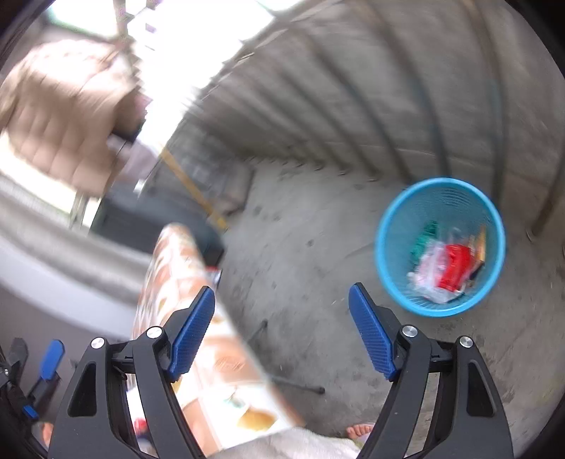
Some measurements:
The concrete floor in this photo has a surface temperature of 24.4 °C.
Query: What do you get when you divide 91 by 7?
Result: Dividing 91 by 7 gives 13.
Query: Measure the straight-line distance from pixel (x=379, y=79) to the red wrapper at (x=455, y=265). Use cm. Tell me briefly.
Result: Estimated: 48 cm.
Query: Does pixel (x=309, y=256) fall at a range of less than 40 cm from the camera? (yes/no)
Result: No.
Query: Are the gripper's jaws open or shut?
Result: Open
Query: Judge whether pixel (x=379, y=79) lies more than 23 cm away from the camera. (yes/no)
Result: Yes.
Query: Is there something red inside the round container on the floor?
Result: Yes, there is a red item inside it.
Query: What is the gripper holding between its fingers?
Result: Nothing
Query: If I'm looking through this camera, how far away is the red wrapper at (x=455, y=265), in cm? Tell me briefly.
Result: Estimated at 34 cm.
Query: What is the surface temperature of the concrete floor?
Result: 24.4 °C
